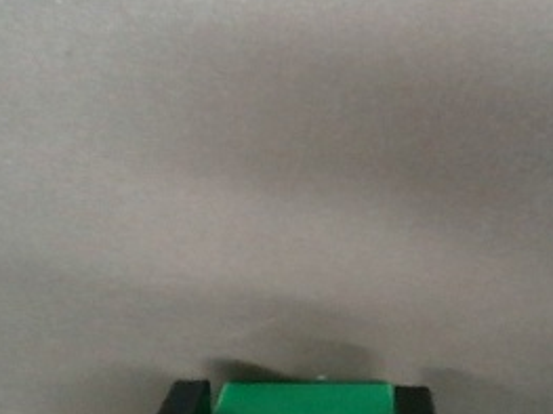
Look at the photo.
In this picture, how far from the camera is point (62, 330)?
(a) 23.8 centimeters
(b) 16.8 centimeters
b
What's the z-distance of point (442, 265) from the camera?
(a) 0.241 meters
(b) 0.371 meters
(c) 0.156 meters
c
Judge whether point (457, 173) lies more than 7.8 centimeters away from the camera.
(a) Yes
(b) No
a
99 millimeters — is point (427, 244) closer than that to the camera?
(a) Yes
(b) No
b
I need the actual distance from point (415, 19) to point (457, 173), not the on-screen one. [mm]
30 millimeters
